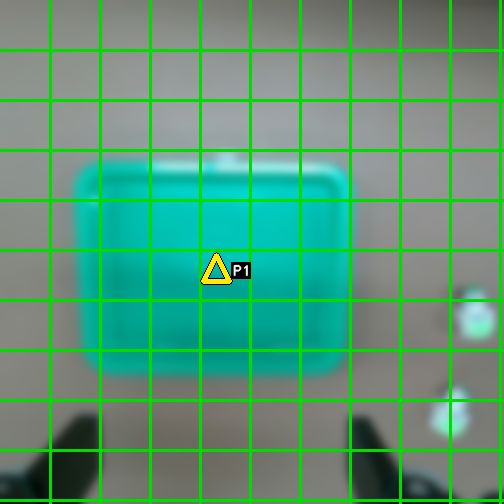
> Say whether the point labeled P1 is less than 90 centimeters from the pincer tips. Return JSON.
{"answer": true}
